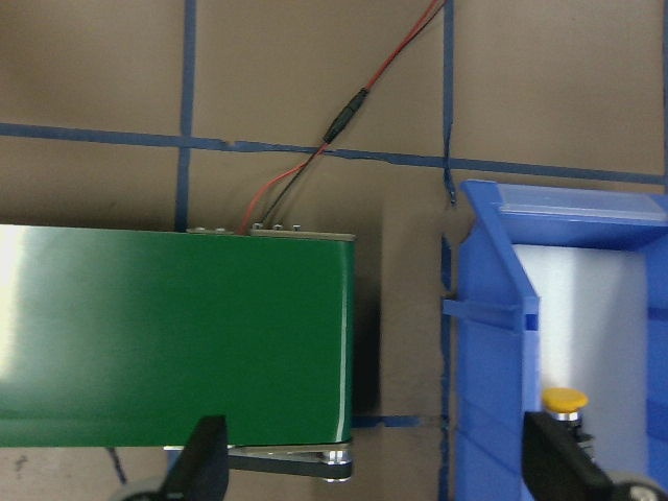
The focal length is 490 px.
If the image is read out row by row starting from the top, is the yellow button @ x=565, y=401 reached before the white foam @ x=592, y=289? -> no
Gripper's leading side when heading for the white foam @ x=592, y=289, camera view: left or right? -> right
